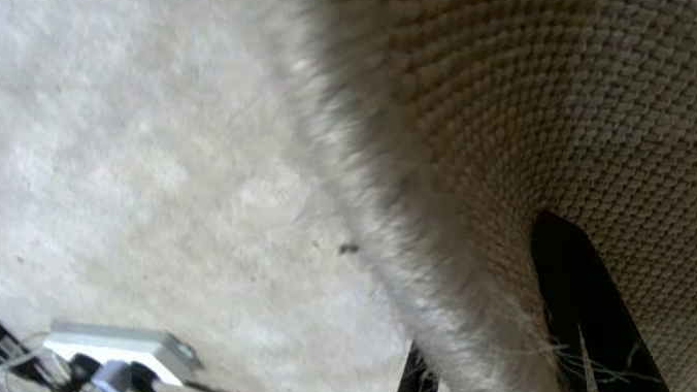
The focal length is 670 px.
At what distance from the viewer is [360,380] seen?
669mm

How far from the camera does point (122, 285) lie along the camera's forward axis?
29.47 inches

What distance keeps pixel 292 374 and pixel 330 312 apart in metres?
0.174

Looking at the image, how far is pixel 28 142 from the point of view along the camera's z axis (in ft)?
1.974

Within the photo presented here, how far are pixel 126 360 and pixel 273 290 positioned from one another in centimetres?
30.7

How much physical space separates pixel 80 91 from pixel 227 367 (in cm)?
40.3

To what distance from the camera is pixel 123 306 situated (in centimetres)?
80.0

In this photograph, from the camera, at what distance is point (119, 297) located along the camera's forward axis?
78.3 centimetres

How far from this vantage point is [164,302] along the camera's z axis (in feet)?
2.429

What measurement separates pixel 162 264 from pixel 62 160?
5.18 inches

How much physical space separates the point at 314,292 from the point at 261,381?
262mm

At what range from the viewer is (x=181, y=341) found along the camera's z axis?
0.799m

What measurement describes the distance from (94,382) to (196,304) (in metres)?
0.231

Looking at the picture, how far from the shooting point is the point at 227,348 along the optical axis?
2.494 ft

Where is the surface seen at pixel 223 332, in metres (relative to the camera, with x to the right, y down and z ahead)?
(-0.132, 0.149, 0.730)

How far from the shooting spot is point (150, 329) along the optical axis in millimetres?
814

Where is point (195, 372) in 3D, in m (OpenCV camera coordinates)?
(-0.193, 0.228, 0.870)

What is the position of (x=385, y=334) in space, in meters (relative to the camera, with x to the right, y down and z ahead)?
(0.032, 0.124, 0.582)
